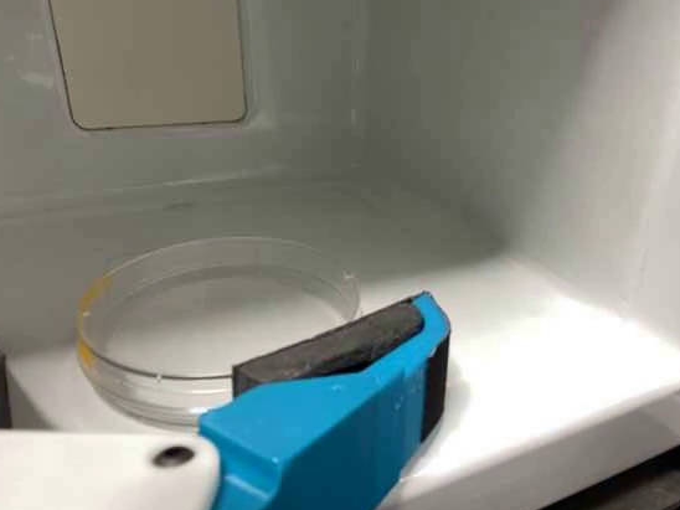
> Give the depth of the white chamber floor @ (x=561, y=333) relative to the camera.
Roughly 21.6 cm.
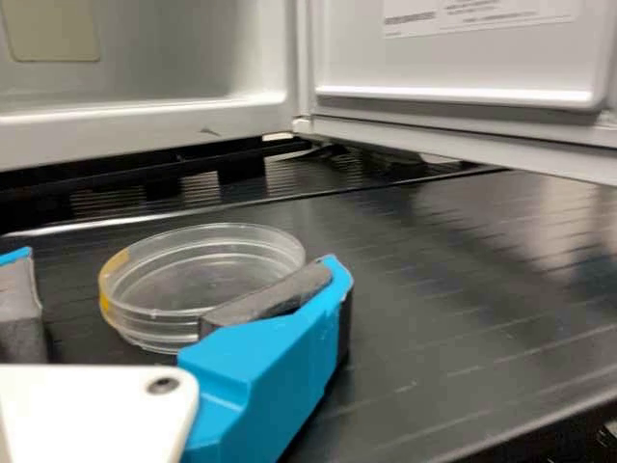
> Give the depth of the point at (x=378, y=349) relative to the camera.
Roughly 16.7 cm.
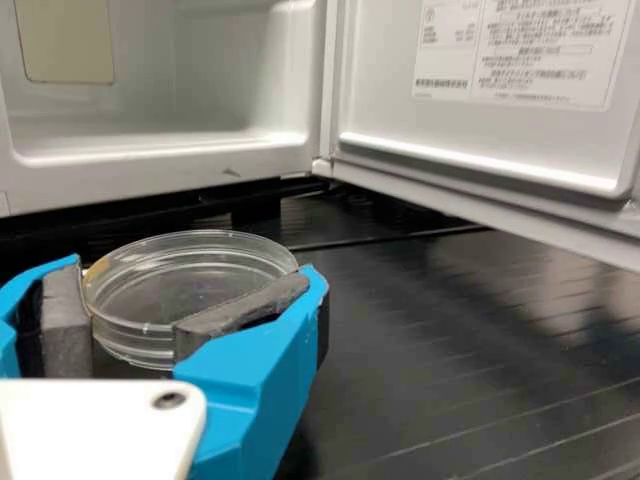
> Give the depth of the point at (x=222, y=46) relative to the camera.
Roughly 56.3 cm.
